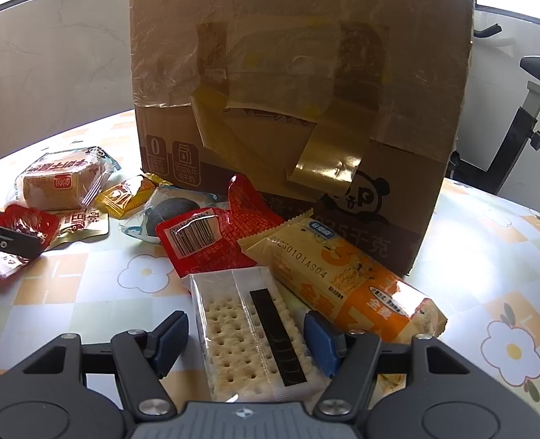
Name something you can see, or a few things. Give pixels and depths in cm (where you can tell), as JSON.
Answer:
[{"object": "orange biscuit bar", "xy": [345, 283], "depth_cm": 14.9}, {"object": "taped cardboard box", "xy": [300, 106], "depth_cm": 18.8}, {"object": "red barcode packet", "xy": [205, 238], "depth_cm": 19.3}, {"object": "clear cracker tray", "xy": [247, 337]}]

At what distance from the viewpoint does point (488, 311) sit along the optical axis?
0.577 feet

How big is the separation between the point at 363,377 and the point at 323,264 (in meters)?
0.095

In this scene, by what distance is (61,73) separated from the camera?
2.908 feet

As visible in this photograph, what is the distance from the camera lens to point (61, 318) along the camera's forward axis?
153 mm

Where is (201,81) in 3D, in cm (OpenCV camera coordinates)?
(-5.1, -10.8, 22.0)

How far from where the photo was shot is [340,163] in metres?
0.153

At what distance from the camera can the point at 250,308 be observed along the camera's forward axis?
0.132m

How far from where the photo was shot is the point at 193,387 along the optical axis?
12.7 centimetres

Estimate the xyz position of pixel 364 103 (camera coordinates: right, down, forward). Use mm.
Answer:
(55, -68, 166)

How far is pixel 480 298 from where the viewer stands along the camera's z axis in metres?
0.187

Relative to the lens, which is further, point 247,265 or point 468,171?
point 468,171

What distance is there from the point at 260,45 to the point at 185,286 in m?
0.163

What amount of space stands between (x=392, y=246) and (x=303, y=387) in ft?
0.420

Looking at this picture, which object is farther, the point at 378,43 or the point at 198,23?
the point at 198,23

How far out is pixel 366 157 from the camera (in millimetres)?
181

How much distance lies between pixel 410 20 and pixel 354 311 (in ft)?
0.511

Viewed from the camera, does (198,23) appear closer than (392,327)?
No
